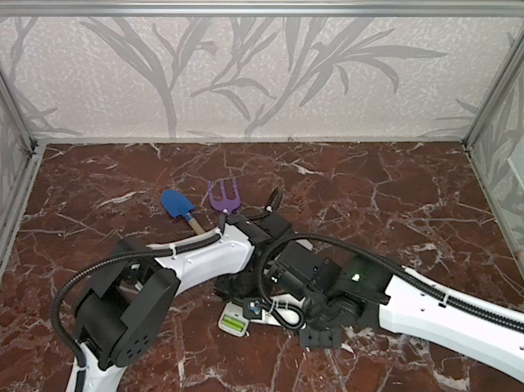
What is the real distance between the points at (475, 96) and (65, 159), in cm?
107.4
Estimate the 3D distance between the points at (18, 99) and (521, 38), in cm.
119.7
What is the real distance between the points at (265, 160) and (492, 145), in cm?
59.2
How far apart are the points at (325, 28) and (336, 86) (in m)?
0.170
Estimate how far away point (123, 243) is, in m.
0.562
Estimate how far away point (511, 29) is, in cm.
104.2
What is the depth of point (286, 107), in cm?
121.8
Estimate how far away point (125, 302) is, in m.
0.554
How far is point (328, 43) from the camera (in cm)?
107.6
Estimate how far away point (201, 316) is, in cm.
93.5
